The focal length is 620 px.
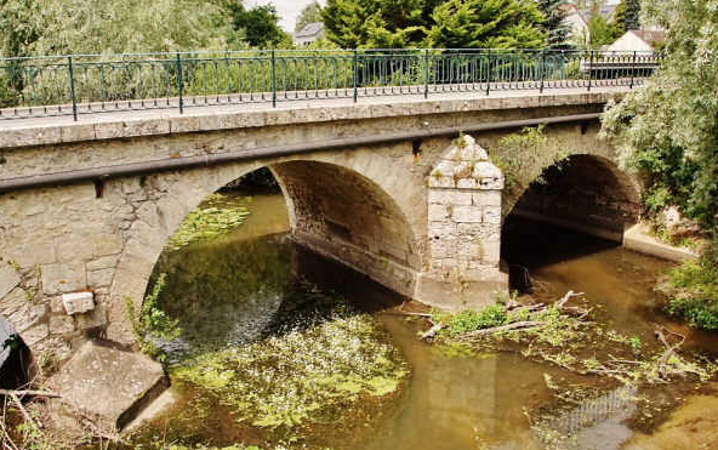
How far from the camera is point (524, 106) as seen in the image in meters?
9.75

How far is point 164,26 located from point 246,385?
417 inches

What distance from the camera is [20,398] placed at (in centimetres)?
676

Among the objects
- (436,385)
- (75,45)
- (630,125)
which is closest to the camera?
(436,385)

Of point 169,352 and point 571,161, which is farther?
point 571,161

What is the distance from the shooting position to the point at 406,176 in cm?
914

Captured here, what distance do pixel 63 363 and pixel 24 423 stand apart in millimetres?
682

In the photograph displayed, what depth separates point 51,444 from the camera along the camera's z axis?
20.2 ft

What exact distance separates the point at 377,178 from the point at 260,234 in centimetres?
606

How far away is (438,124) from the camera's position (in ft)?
30.0

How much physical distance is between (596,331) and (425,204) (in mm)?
3088

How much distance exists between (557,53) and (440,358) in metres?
6.54

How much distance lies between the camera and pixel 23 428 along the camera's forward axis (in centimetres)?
636

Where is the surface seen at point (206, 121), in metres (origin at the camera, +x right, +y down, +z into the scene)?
(-1.75, -1.19, 7.07)

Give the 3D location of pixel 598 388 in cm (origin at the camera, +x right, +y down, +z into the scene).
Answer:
(286, 195, 739)

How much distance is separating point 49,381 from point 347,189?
17.8ft

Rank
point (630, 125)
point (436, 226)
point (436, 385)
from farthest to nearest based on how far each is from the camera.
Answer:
point (630, 125)
point (436, 226)
point (436, 385)

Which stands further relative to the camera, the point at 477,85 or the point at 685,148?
the point at 477,85

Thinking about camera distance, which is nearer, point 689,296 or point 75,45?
point 689,296

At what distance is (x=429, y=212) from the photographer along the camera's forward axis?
9.37 metres

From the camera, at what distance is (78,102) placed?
10.6 m

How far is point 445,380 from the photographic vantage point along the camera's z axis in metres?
7.78

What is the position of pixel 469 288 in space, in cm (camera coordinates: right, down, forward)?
(169, 96, 937)
